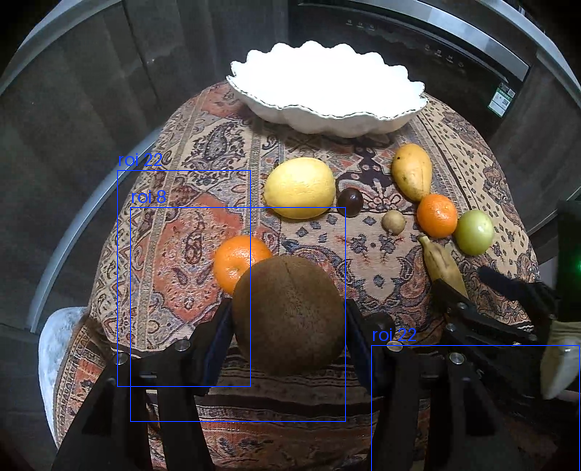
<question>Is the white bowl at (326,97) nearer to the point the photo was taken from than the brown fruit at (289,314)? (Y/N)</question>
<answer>N</answer>
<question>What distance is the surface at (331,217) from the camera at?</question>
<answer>about 212 mm</answer>
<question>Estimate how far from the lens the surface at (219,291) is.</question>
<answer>about 182 mm</answer>
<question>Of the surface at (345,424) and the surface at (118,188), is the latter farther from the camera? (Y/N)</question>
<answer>Y</answer>
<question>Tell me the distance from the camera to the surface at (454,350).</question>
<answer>about 94 mm</answer>
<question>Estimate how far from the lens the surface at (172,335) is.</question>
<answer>about 163 mm</answer>
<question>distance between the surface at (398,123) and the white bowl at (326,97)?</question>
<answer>about 148 mm</answer>
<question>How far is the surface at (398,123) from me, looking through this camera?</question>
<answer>about 205 mm</answer>
